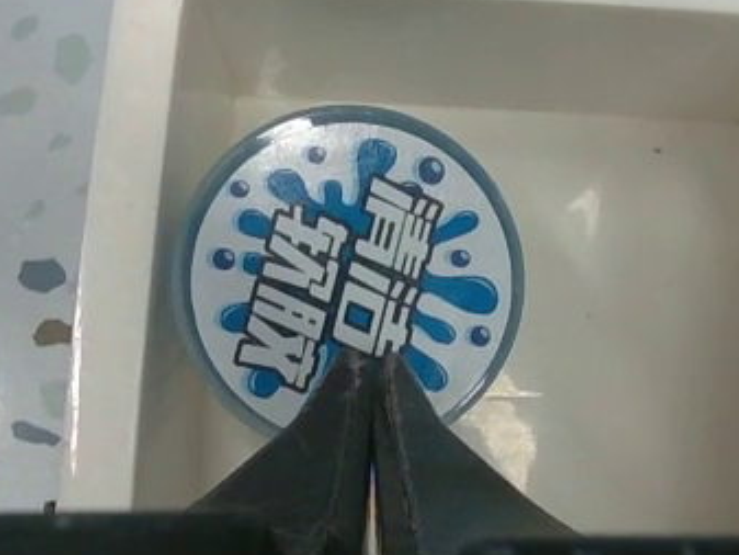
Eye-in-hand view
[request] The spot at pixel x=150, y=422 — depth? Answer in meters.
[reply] Around 0.162 m
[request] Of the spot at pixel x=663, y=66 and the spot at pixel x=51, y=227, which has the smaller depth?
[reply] The spot at pixel x=663, y=66
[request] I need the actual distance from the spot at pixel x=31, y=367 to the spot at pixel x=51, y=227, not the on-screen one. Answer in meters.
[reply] Around 0.049 m
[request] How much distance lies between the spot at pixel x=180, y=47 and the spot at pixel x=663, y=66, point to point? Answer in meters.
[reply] Around 0.110 m
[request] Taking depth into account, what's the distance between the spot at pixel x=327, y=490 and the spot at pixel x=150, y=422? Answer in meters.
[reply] Around 0.084 m
